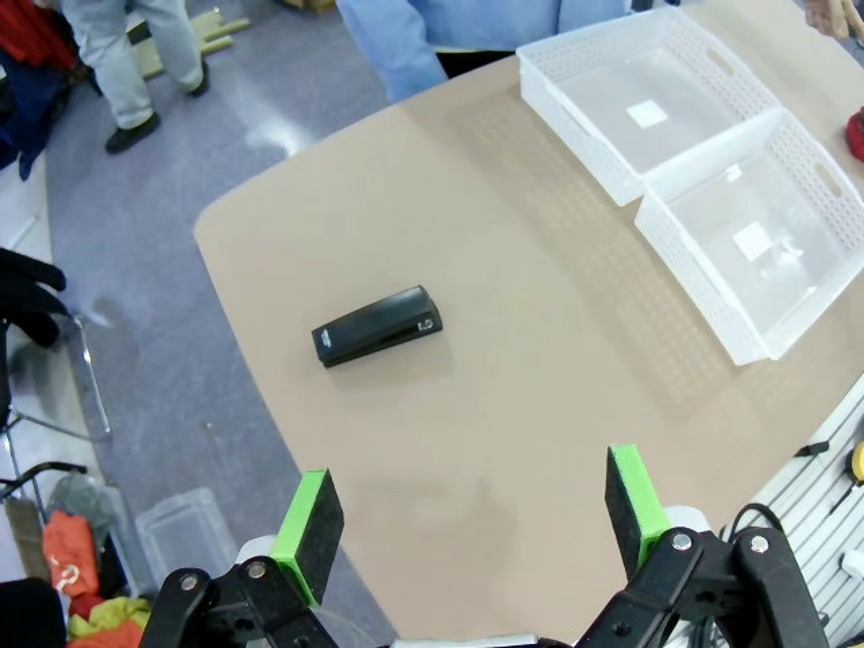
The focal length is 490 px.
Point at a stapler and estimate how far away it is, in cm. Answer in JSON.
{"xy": [377, 327], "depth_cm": 43.1}
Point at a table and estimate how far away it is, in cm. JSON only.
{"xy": [540, 392], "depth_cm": 45.0}
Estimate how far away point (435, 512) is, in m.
0.421
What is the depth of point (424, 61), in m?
0.591
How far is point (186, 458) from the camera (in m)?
1.343
